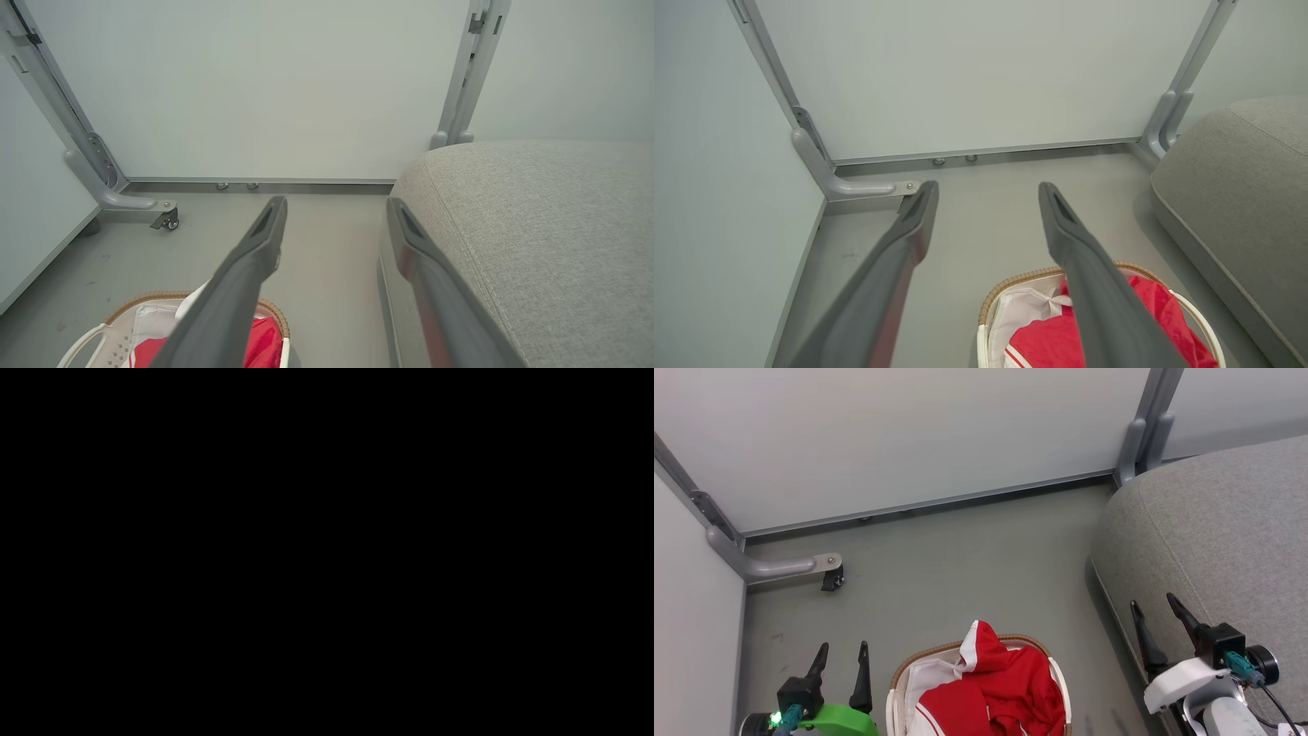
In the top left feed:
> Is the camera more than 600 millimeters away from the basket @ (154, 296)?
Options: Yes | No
No
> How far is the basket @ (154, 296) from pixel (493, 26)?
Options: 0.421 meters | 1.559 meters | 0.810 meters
0.810 meters
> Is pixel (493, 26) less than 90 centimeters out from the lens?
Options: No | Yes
Yes
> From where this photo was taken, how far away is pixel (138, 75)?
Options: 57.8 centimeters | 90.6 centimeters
57.8 centimeters
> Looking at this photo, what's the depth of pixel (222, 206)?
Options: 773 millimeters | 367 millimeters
773 millimeters
